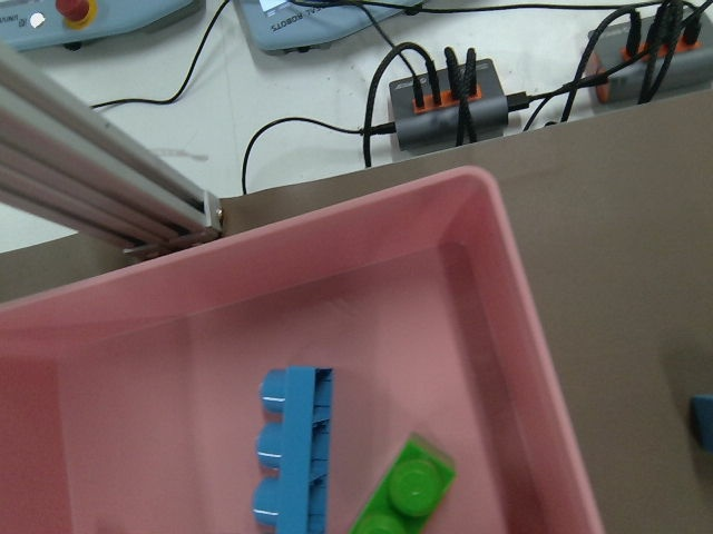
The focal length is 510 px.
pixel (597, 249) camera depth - 0.323 metres
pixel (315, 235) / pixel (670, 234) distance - 0.220 metres
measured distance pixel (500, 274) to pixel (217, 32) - 0.421 metres
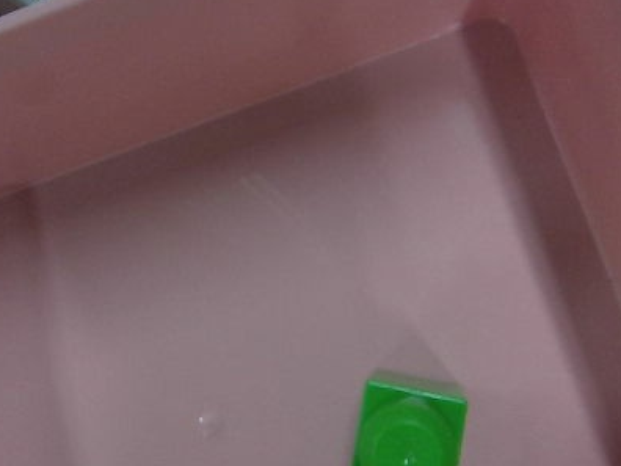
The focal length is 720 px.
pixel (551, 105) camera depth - 0.259 metres
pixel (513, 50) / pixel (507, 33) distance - 0.007 metres
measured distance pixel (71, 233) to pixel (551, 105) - 0.188 metres
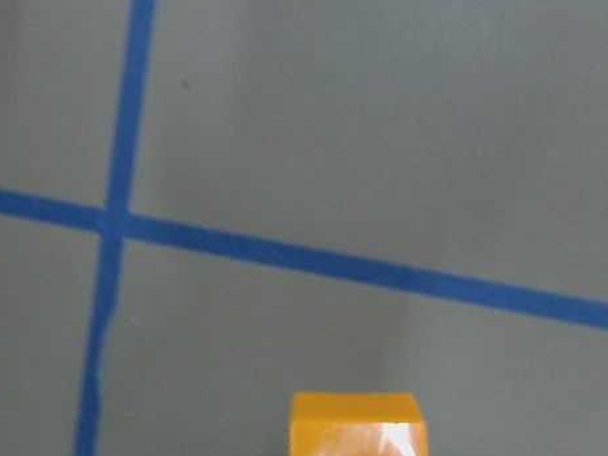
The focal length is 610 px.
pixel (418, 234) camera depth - 0.242 metres
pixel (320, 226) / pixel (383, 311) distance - 0.043 metres
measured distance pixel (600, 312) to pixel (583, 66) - 0.095 metres
